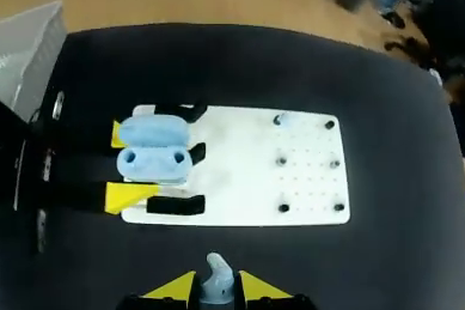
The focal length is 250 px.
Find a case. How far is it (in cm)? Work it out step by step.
Location: (155, 149)
Edge pixels: (153, 182), (156, 114)
Apparent size = √((156 - 153)² + (182 - 114)²) = 68 px
True size ≈ 4.4 cm
Depth = focal length · true size / apparent size = 250 · 4.4 / 68 = 16.2 cm
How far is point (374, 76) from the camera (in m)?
0.392
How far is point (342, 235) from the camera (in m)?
0.316
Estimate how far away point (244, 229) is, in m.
0.307
